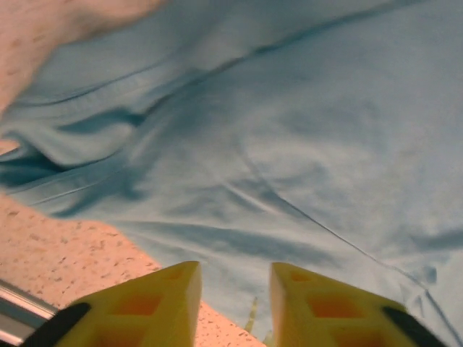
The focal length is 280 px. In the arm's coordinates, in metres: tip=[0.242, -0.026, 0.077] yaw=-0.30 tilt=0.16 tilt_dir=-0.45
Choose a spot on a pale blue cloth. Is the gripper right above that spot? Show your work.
Pale blue cloth: pixel (248, 134)
Going straight down, the gripper lands at: (215, 176)
Error right in the picture ≈ 0.018 m
Error up in the picture ≈ 0.023 m
Picture right, in the arm's axes = (cos(yaw), sin(yaw)) = (cos(-0.30), sin(-0.30)) = (0.955, -0.296)
Picture up, in the arm's axes = (-sin(yaw), cos(yaw)) = (0.296, 0.955)
Move = error right × picture right + error up × picture up = 0.018 × (0.955, -0.296) + 0.023 × (0.296, 0.955) = (0.024, 0.017) m
Target = tip + move = (0.242, -0.026) + (0.024, 0.017) = (0.266, -0.009) m
Distance to move = √(0.024² + 0.017²) = 0.029 m
Lined up (within 0.02 m)? 0.029 ≥ 0.02, so no
